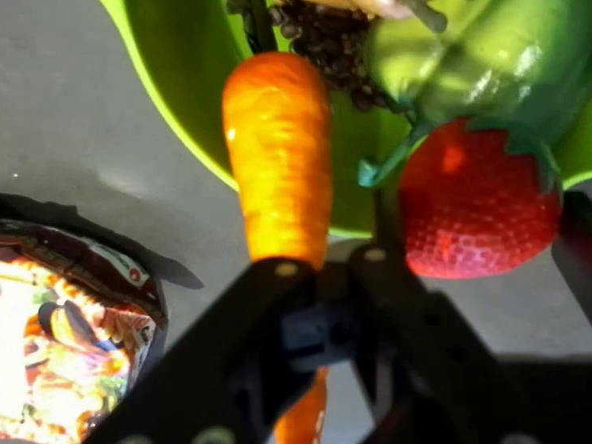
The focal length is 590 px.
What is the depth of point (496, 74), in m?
0.19
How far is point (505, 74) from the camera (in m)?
0.19
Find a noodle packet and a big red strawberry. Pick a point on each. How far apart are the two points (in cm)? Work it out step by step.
Noodle packet: pixel (33, 343), depth ≈ 31.6 cm
Big red strawberry: pixel (476, 232), depth ≈ 15.0 cm
Gap in the image plane ≈ 22.4 cm
Depth gap = 31.6 - 15.0 = 16.6 cm
Distance = √(gap in the image plane² + depth gap²) = √(22.4² + 16.6²) = 27.9 cm
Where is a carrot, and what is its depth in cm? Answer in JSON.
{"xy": [279, 151], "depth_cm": 18.5}
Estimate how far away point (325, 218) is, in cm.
19.2
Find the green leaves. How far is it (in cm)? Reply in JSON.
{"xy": [541, 155], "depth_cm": 15.8}
